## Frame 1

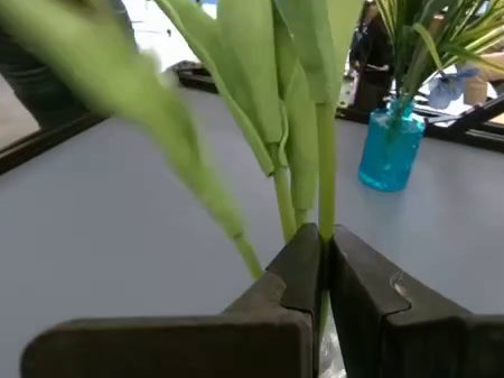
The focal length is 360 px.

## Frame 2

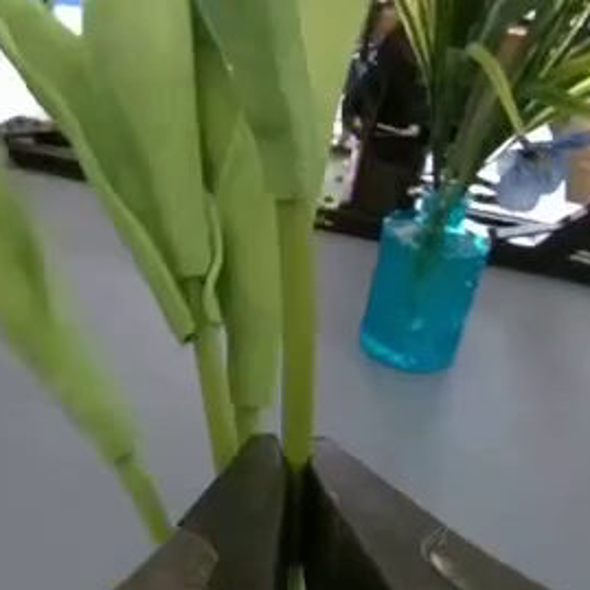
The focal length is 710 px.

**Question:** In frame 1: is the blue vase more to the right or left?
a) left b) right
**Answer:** b)

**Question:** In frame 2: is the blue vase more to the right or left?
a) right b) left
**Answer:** a)

